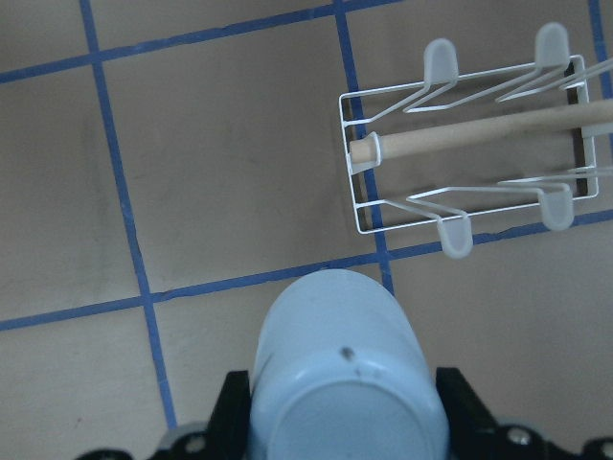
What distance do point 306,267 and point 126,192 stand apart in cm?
19.1

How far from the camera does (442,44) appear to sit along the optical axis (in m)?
0.265

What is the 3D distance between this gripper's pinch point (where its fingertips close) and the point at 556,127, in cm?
19.9

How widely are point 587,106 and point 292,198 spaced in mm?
255

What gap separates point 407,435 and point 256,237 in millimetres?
318

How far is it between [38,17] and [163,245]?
0.249 metres

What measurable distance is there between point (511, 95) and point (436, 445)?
14.91 inches

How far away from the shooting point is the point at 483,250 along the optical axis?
1.426ft

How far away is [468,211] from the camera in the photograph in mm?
432

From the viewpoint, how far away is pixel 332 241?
17.21 inches

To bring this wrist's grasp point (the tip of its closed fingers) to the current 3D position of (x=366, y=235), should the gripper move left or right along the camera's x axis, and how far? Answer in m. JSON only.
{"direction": "right", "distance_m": 0.045}

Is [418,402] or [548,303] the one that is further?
[548,303]

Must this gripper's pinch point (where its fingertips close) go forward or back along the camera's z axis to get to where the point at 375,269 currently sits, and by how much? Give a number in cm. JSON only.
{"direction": "forward", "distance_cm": 27.9}

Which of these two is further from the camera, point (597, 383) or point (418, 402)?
point (597, 383)

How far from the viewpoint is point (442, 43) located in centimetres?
26.5

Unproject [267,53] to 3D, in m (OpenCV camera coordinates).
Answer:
(-0.039, -0.168, 0.424)

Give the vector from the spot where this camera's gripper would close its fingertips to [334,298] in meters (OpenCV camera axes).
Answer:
(-0.001, -0.030, 0.019)

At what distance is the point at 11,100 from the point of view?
43.2 cm

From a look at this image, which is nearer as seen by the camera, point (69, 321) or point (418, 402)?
point (418, 402)

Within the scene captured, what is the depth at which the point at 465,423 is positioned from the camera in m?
0.123

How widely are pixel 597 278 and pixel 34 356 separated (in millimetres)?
568

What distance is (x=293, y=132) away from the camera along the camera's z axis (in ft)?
1.409

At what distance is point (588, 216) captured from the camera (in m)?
0.431

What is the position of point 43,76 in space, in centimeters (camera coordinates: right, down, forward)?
(-25.6, -14.9, 42.9)

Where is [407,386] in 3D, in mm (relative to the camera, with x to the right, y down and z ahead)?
(30, 48, 137)
